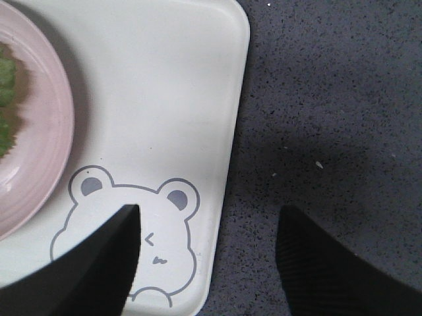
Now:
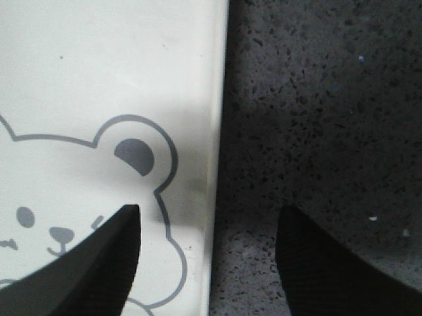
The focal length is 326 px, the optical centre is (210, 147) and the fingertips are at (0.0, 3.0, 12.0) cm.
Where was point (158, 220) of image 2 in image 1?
[184, 237]
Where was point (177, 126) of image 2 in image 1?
[202, 183]
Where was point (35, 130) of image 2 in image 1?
[126, 182]
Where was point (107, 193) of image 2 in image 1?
[158, 219]
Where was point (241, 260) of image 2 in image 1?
[226, 264]
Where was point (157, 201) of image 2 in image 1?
[185, 225]
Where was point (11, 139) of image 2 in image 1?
[111, 186]
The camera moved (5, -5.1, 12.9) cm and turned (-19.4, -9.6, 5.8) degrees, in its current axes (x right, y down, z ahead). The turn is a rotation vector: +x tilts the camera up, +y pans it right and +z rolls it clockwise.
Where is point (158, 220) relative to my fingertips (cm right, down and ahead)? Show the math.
Same point in image 1: (184, 237)
Lens distortion: small
Corrected for the turn = (184, 237) rotated by (19.4, 9.6, -5.8) degrees = (243, 124)
Disparity in y = 124 - 220 = -96 px
Pixels from centre = 124 - 147 = -23 px
Depth = (focal length * move down - pixels from centre * move ahead) / disparity = (326 * (-5.1) - (-23) * 12.9) / (-96) = (-1662.6 - (-296.7)) / (-96) = -1365.9 / (-96) = 14.2 cm
Right of the camera = (x - centre x) * depth / focal length = (158 - 210) * 14.2 / 326 = -2.3 cm
Down from the camera = (y - centre y) * depth / focal length = (220 - 147) * 14.2 / 326 = 3.2 cm
From the fingertips = (right, down, depth) - fingertips = (-2.3, 3.2, 14.2) - (0.0, 3.0, 12.0) = (-2.3, 0.2, 2.2) cm
Would closing now pinch that exact spot? no
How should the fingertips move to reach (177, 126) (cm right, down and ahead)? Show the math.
Same point in image 1: (202, 183)
Lens distortion: small
Corrected for the turn = (202, 183) rotated by (19.4, 9.6, -5.8) degrees = (256, 69)
Disparity in x = 256 - 177 = 79 px
Pixels from centre = 256 - 210 = 46 px
Depth = (focal length * move right - pixels from centre * move ahead) / disparity = (326 * 5 - 46 * 12.9) / 79 = (1630 - 593.4) / 79 = 1036.6 / 79 = 13.1 cm
Right of the camera = (x - centre x) * depth / focal length = (177 - 210) * 13.1 / 326 = -1.3 cm
Down from the camera = (y - centre y) * depth / focal length = (126 - 147) * 13.1 / 326 = -0.8 cm
From the fingertips = (right, down, depth) - fingertips = (-1.3, -0.8, 13.1) - (0.0, 3.0, 12.0) = (-1.3, -3.8, 1.1) cm
Would closing now pinch that exact spot? no
